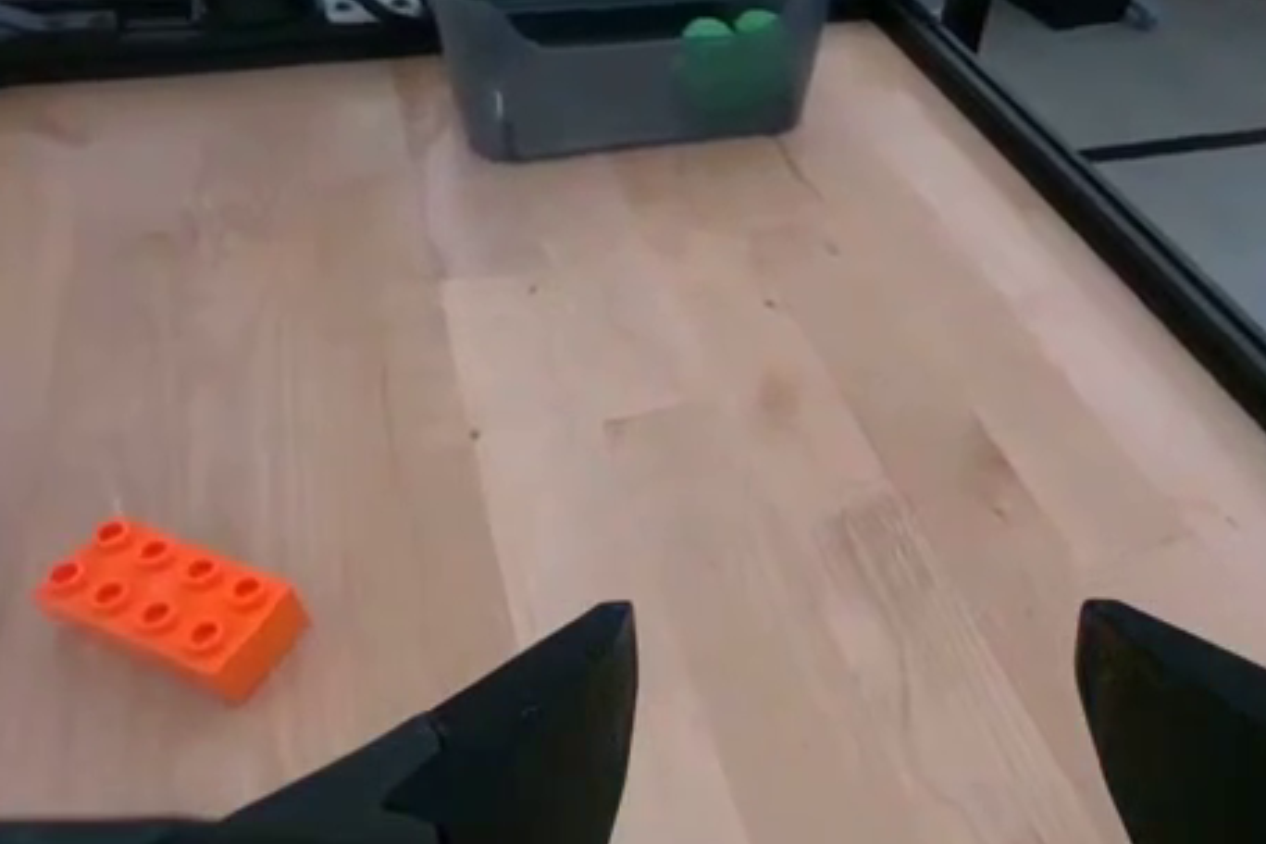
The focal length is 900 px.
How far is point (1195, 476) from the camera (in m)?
0.34
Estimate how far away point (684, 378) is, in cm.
34.7
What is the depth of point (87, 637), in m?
0.26
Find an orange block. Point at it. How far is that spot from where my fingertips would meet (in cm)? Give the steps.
Where the fingertips would meet: pixel (852, 639), depth ≈ 10.9 cm
Orange block: pixel (204, 614), depth ≈ 24.4 cm
Ahead = object depth - fingertip depth = 24.4 - 10.9 = 13.5 cm
Right of the fingertips ≈ -16.4 cm
Down from the fingertips ≈ 1.7 cm
Straight-line distance = sqrt(ahead^2 + right^2 + down^2) = sqrt(13.5^2 + (-16.4)^2 + 1.7^2) = 21.3 cm
